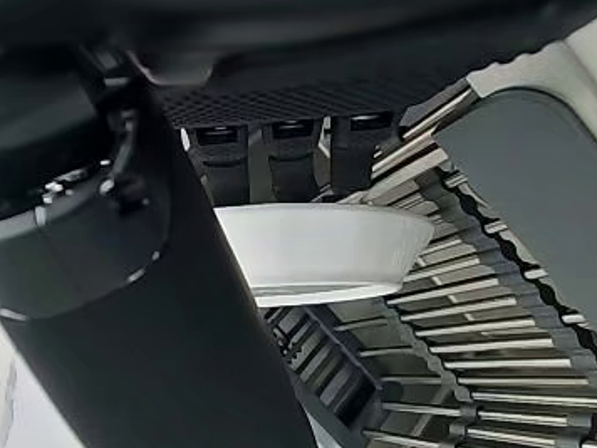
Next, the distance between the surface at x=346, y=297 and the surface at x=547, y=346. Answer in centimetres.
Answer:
Straight line: 13.4 cm.
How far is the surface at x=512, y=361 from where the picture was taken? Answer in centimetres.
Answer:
It's 31.1 cm away.
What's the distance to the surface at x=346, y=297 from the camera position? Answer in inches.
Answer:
8.4 in, roughly.
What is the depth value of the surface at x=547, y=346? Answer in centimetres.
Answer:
The camera is 28.3 cm from the surface at x=547, y=346.
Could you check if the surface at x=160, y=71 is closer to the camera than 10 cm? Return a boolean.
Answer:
true
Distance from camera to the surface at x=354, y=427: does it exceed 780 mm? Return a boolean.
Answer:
false
